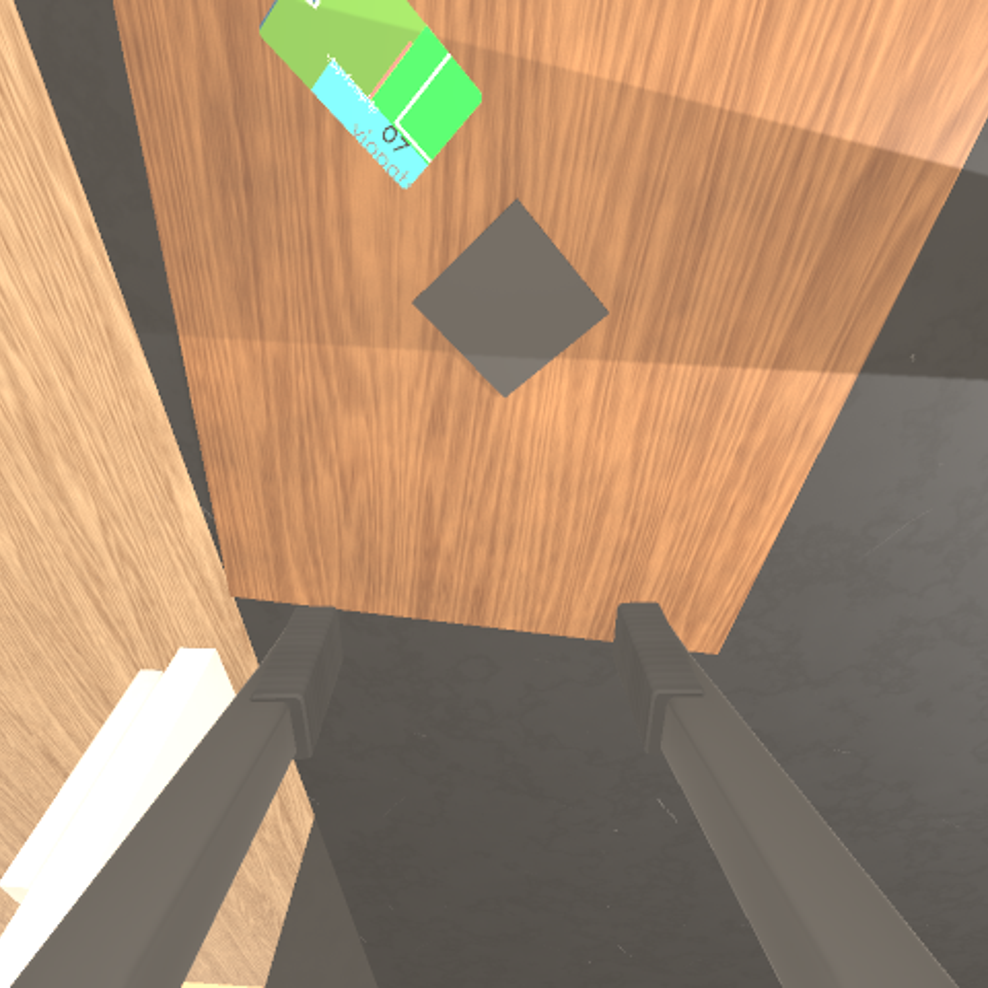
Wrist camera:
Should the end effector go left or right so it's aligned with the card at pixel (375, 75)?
Left
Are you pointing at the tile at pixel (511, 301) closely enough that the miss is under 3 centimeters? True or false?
False
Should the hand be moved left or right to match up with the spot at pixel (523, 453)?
Right
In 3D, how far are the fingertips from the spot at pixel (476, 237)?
About 229 millimeters
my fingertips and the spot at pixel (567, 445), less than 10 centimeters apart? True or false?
False
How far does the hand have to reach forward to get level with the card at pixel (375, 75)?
About 201 millimeters
